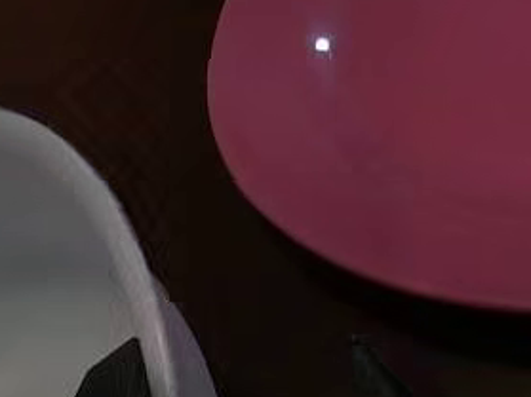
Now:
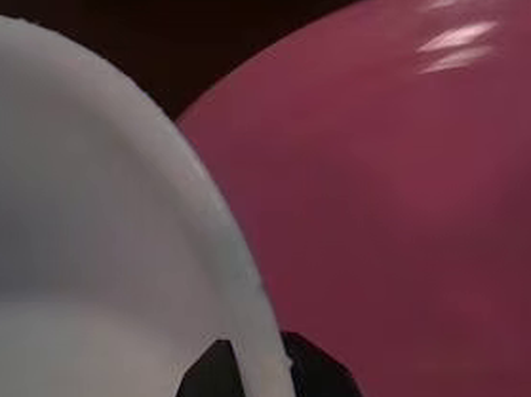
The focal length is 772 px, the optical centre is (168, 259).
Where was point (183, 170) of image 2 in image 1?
moved
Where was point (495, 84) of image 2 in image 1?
out of view
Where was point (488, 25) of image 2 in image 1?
out of view
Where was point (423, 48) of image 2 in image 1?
out of view
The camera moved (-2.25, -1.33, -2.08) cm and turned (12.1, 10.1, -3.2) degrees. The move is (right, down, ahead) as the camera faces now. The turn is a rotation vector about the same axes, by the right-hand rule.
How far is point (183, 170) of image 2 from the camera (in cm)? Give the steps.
Same point in image 1: it moved, so can't triangulate
Estimated depth ≈ 8.7 cm
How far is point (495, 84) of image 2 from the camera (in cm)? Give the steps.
Same point in image 1: out of view, so can't triangulate
Estimated depth ≈ 24.8 cm
